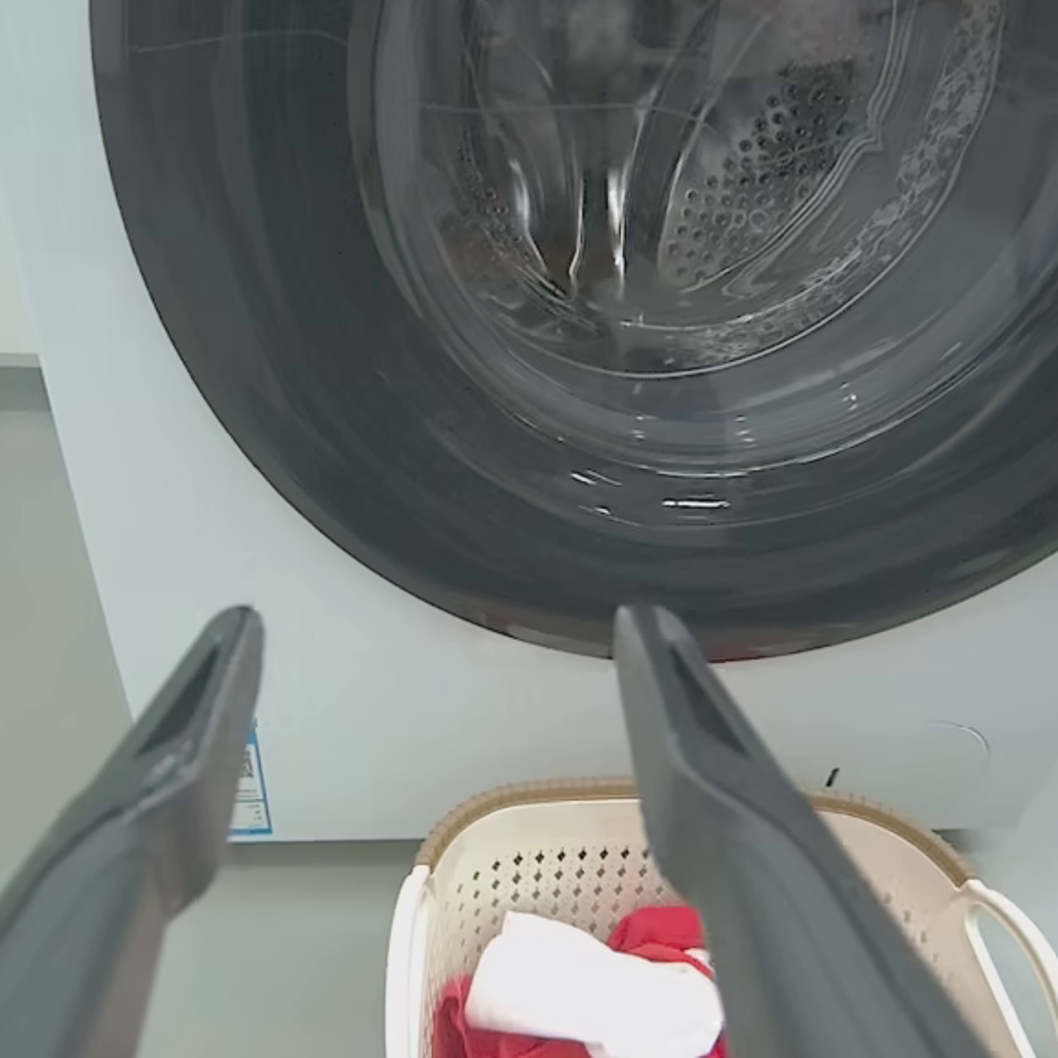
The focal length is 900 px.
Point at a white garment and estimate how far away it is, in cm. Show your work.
Location: (557, 985)
Edge pixels: (484, 952), (708, 1051)
Span in pixels = sqrt((708 - 484)**2 + (1051 - 952)**2) = 245 px
Actual span ~ 12.6 cm
Distance = focal length * actual span / span in pixels = 900 * 12.6 / 245 = 46.3 cm
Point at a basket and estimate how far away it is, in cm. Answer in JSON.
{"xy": [533, 847], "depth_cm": 51.6}
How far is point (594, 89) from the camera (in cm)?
37.6
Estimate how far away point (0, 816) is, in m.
0.674
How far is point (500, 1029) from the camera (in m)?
0.477
